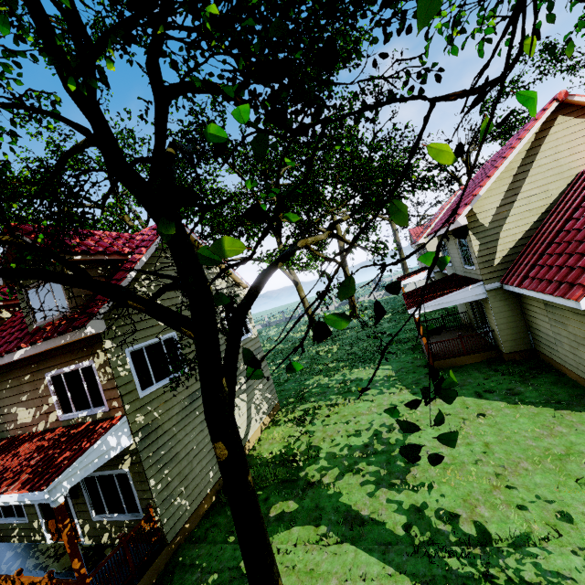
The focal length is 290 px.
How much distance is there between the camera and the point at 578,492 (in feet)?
19.6

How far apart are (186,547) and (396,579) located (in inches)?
214

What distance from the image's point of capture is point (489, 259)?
40.1 ft

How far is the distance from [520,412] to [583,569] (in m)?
4.89

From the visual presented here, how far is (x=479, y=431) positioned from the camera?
28.5ft

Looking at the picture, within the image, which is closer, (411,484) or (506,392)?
(411,484)

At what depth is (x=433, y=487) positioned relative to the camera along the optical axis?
7.21 meters

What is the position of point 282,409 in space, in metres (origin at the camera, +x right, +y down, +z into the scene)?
(-0.48, 5.86, 14.59)

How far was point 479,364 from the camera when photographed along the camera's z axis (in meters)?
13.0

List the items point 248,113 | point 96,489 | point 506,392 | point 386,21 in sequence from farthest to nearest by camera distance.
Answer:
point 506,392, point 96,489, point 386,21, point 248,113

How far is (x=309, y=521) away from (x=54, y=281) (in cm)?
773

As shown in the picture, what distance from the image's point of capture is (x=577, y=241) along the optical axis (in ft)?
28.0

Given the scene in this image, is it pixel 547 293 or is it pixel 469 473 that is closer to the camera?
pixel 469 473

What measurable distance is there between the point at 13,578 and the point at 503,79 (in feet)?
38.4

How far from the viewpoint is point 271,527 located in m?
7.53

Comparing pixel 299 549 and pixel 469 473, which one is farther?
pixel 469 473

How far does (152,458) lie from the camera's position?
7777 millimetres

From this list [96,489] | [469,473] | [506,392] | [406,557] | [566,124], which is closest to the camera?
[406,557]

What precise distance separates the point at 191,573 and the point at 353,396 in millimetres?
8822

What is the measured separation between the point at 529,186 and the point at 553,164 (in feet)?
3.32

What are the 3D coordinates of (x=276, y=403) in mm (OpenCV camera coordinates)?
(-811, 5630, 14828)

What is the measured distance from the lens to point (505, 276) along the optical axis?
11859mm

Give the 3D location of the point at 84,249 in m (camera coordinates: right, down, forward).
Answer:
(-5.60, -1.17, 7.88)
